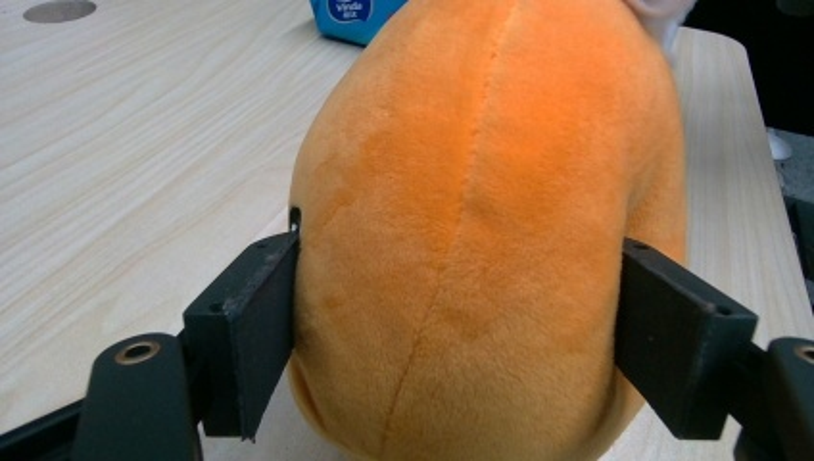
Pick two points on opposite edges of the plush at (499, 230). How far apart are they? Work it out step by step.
Actual size ≈ 8.9 cm
Edges: (302, 230), (686, 230)
Size in the image = 686 - 302 = 384 px
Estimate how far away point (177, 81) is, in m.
0.27
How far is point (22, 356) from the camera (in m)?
0.14
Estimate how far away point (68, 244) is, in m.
0.18
